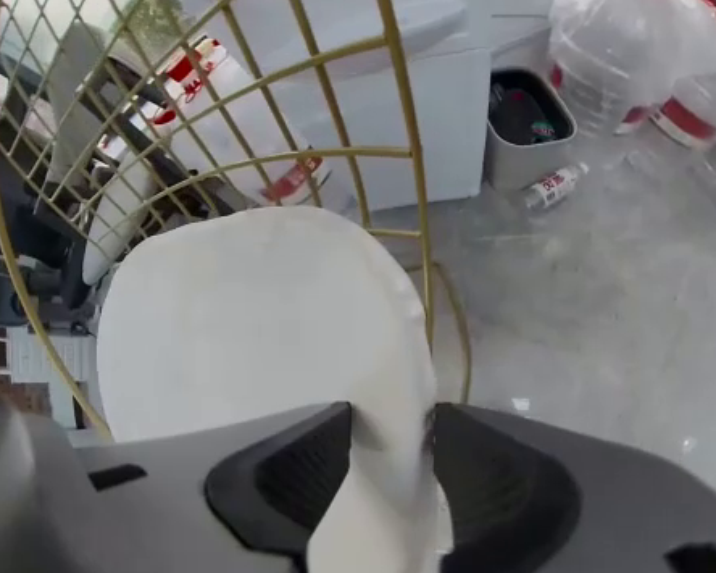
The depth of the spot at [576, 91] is 31.0 cm.
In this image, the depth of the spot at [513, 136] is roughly 41.7 cm.
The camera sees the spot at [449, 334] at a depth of 53.0 cm.
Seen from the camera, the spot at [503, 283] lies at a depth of 49.7 cm.
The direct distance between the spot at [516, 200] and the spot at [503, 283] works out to 21.5 cm.
